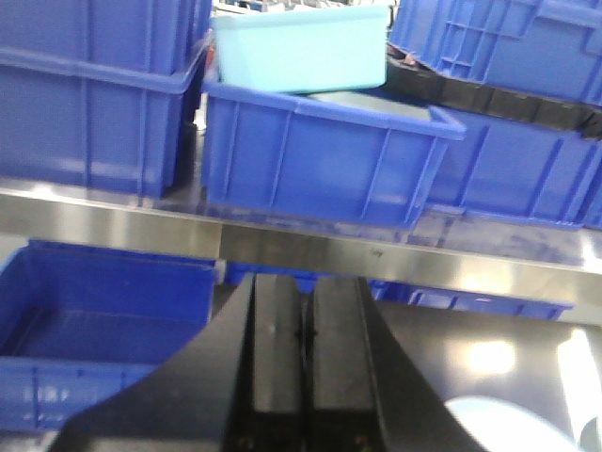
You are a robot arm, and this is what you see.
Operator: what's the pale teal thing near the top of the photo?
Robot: it looks like a light teal plastic bin.
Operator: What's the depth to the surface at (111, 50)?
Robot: 0.504 m.
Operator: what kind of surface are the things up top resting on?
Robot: a shiny metal shelf or counter
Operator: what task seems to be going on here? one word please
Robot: sorting
